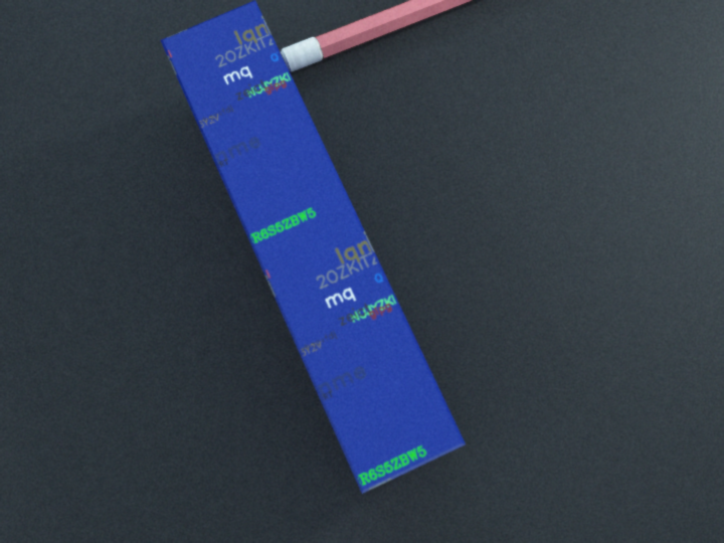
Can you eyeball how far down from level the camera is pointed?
approximately 79 deg

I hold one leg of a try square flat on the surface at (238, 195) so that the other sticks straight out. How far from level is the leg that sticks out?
approximately 89 deg

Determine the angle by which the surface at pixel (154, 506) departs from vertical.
approximately 90 deg

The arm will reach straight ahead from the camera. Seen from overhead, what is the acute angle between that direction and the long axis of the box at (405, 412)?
approximately 22 deg

